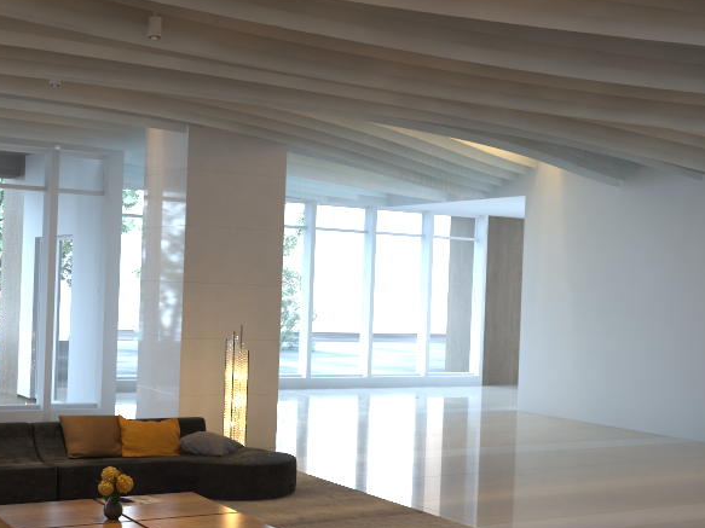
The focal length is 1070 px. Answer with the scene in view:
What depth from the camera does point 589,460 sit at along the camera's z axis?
12367 millimetres

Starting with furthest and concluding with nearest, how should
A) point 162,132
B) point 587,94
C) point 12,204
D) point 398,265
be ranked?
point 398,265, point 12,204, point 162,132, point 587,94

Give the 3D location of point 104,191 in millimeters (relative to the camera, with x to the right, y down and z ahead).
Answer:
(-3238, -947, 13885)

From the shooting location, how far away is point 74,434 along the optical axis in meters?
9.16

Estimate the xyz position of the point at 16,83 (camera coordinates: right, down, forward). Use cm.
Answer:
(-302, -162, 955)

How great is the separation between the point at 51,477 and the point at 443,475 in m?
4.15

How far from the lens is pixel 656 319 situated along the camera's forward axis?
15.3 m

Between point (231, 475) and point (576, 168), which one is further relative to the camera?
point (576, 168)

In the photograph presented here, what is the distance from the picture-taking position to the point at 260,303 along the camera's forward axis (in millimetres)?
12219

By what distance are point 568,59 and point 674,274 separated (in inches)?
307

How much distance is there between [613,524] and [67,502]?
441 centimetres

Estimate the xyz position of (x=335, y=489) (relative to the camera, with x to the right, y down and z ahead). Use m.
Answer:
(-0.16, 2.07, 9.78)

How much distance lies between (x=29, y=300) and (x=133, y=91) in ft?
14.2

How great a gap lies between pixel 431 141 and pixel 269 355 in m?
3.87

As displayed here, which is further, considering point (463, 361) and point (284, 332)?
point (463, 361)

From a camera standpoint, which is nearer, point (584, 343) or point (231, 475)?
point (231, 475)

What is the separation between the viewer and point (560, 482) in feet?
35.5

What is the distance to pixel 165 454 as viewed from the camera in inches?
369

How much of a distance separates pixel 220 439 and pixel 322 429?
455cm

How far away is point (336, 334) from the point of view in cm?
2052

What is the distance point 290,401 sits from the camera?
17.4 m

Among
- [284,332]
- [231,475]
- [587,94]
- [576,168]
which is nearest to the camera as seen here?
[231,475]

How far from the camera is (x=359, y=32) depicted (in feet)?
23.6
